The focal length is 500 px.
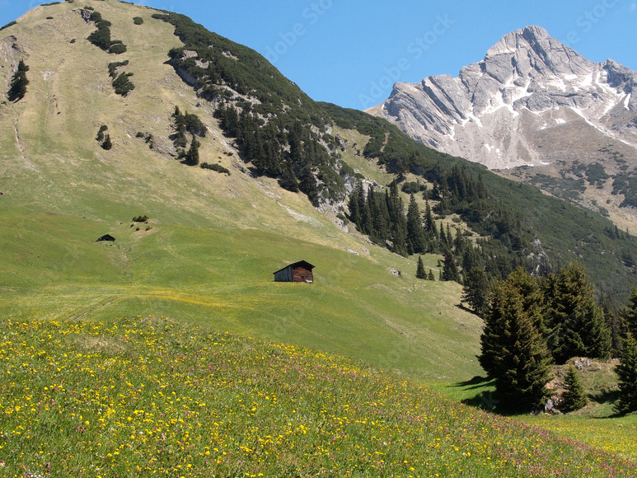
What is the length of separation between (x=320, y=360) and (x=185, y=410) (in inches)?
634

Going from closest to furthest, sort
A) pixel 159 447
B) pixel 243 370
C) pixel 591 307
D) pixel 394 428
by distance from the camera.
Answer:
pixel 159 447 → pixel 394 428 → pixel 243 370 → pixel 591 307

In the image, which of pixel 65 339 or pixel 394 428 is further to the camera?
pixel 65 339

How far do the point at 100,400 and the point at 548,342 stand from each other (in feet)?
180

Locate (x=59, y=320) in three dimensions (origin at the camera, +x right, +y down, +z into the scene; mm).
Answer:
(-19442, 6128, 39248)

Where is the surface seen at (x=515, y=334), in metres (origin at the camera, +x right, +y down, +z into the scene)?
(17.83, 8.63, 44.37)

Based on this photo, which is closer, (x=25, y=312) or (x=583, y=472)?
(x=583, y=472)

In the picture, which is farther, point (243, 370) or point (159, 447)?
point (243, 370)

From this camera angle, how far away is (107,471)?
11.0m

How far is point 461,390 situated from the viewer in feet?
166

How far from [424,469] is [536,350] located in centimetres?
3336

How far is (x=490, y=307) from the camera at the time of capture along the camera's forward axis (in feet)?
190

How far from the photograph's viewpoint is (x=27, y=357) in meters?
18.0

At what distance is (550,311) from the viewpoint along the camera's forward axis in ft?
187

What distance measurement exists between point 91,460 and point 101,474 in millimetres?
700

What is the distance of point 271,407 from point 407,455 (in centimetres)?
505

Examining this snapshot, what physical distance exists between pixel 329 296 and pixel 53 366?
2287 inches

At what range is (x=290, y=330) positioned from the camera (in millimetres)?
56696

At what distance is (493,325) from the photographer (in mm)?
54046

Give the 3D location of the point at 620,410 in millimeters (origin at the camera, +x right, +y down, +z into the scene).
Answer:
(25687, 14651, 41391)

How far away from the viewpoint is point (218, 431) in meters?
14.3

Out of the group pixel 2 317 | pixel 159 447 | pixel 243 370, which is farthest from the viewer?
pixel 2 317

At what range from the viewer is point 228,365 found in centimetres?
2293
